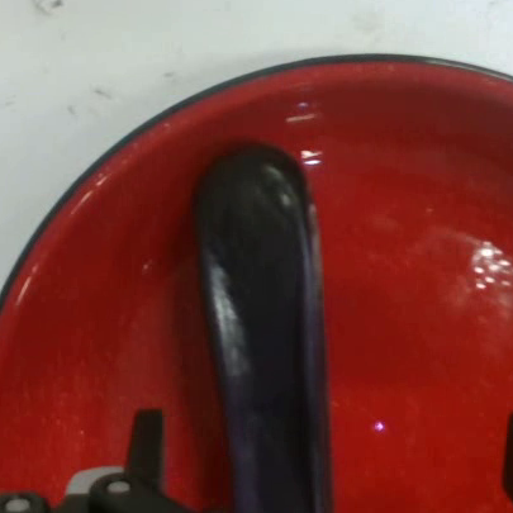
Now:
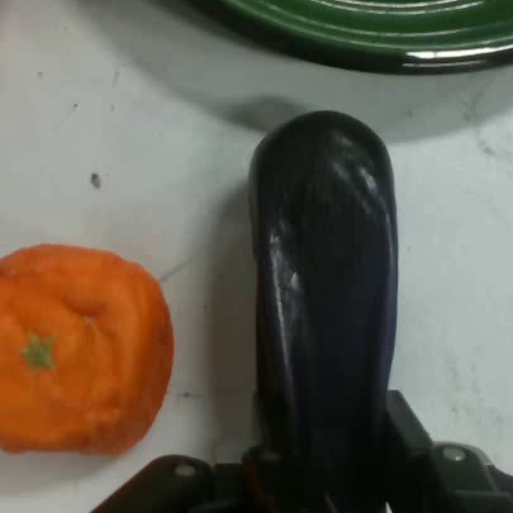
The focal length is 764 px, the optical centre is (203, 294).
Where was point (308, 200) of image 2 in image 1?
moved
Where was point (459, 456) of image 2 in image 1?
on the gripper
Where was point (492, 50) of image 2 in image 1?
out of view
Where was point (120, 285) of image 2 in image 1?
out of view
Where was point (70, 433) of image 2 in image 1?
out of view
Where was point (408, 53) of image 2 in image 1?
out of view
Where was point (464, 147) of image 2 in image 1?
out of view
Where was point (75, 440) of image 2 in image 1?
out of view
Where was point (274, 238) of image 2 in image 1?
moved
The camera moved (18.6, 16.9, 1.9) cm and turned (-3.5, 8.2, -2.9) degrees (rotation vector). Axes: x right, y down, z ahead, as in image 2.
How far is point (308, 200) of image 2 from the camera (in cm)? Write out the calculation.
Match in image 1: it moved, so can't triangulate
Depth by eye ~ 17.4 cm
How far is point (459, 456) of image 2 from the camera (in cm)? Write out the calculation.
Match in image 1: it moves with the camera, so can't triangulate
Depth by eye ~ 13.9 cm
